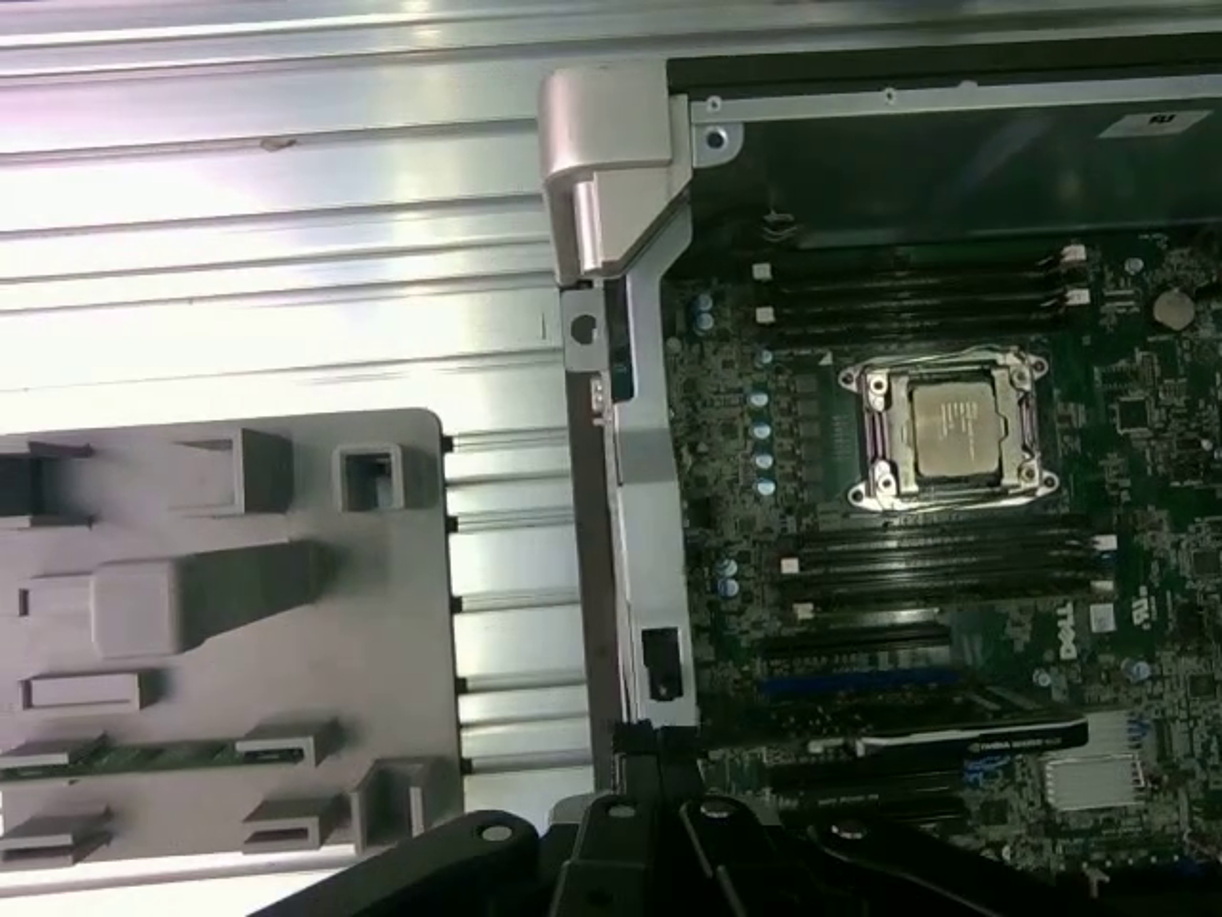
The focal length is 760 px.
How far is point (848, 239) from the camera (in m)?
0.36
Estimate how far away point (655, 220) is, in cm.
21.4
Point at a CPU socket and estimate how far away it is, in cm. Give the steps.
Position in the image: (951, 440)
Edges: (866, 437), (1036, 424)
Apparent size = √((1036 − 866)² + (437 − 424)²) = 170 px
Real size ≈ 8.2 cm
Distance = focal length × real size / apparent size = 760 × 8.2 / 170 = 36.7 cm
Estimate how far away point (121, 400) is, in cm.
37.2
